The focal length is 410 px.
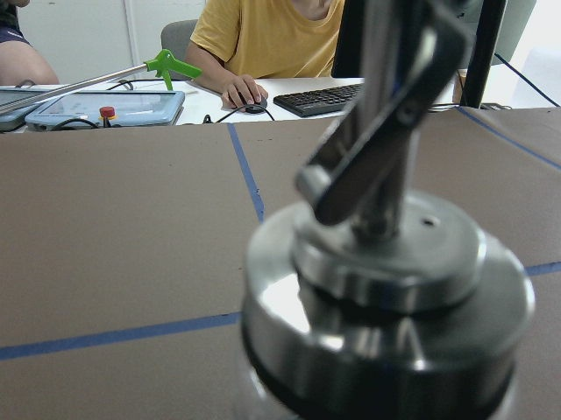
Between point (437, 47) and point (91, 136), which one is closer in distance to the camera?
point (437, 47)

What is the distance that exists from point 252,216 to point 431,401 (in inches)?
10.55

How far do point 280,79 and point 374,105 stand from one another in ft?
3.854

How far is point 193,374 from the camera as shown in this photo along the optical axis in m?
0.243

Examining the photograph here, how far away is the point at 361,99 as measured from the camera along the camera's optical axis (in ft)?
0.523

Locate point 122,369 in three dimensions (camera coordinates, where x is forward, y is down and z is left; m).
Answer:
(0.244, 0.097, 0.096)

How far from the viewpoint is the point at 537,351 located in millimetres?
267

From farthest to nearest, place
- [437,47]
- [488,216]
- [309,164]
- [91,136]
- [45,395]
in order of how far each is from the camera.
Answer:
[91,136]
[488,216]
[45,395]
[309,164]
[437,47]

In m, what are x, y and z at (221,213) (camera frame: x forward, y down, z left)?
(0.399, 0.005, 0.059)

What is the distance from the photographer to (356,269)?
0.534ft

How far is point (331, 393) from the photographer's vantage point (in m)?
0.158

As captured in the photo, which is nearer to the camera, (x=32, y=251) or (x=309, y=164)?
(x=309, y=164)

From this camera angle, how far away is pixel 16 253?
13.20 inches

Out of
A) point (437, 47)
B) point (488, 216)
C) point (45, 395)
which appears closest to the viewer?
point (437, 47)

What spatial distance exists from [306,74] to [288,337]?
1.239 meters

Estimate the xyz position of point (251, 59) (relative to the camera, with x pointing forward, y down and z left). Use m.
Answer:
(1.215, -0.449, 0.091)

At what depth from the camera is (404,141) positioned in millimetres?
150

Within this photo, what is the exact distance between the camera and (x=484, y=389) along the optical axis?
162mm

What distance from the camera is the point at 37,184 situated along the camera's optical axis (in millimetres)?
437

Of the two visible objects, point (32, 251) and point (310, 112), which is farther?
point (310, 112)

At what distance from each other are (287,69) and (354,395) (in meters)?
1.228

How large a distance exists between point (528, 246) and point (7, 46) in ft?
4.943

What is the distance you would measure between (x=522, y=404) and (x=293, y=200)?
26.1 cm
